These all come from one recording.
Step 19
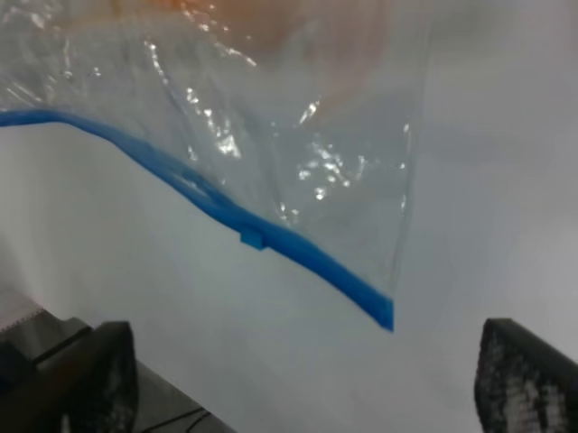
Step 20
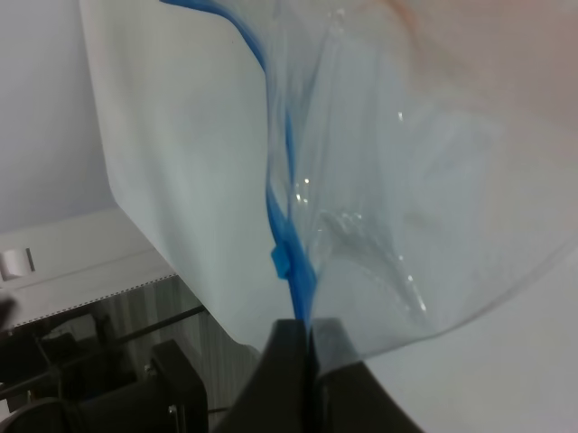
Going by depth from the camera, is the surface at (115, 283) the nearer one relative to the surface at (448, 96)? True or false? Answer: False
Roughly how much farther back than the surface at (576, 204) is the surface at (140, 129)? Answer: Approx. 0.40 m
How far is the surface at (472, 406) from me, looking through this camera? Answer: Approx. 0.28 m
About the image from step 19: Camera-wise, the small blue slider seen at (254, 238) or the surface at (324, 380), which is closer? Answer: The small blue slider seen at (254, 238)
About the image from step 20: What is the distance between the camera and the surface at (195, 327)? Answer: Approx. 2.35 m
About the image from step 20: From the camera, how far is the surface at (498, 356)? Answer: Approx. 0.26 m
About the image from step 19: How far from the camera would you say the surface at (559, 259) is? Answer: Approx. 0.18 m
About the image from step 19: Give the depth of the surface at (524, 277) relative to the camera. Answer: Approx. 0.19 m
